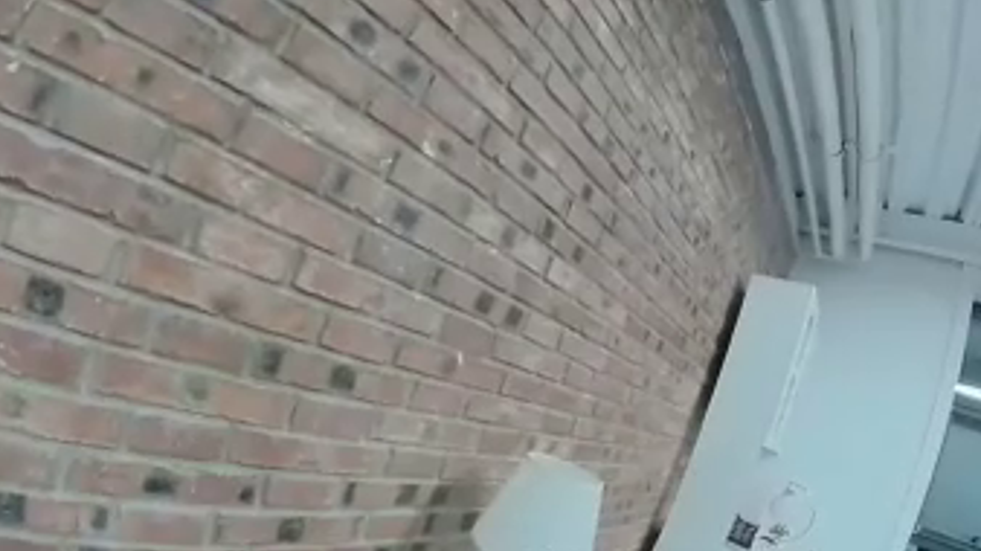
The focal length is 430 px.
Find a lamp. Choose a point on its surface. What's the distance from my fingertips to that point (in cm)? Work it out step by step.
Where the fingertips would meet: pixel (577, 535), depth ≈ 11.0 cm
Lamp: pixel (549, 503), depth ≈ 69.4 cm
Ahead = object depth - fingertip depth = 69.4 - 11.0 = 58.4 cm
Right of the fingertips ≈ -0.4 cm
Down from the fingertips ≈ 22.5 cm
Distance = √(ahead² + right² + down²) = √(58.4² + (-0.4)² + 22.5²) = 62.6 cm
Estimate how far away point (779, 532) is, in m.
1.777
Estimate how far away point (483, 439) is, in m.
0.822
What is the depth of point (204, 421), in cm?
43.6
